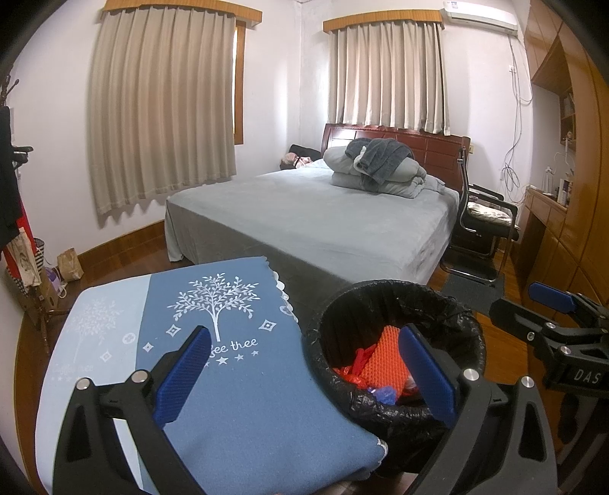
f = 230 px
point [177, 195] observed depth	150.4 cm.
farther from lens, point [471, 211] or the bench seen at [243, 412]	Point [471, 211].
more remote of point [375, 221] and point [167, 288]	Point [375, 221].
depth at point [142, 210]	176.0 cm.
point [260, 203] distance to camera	123.9 cm.
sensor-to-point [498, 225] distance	115.3 cm.
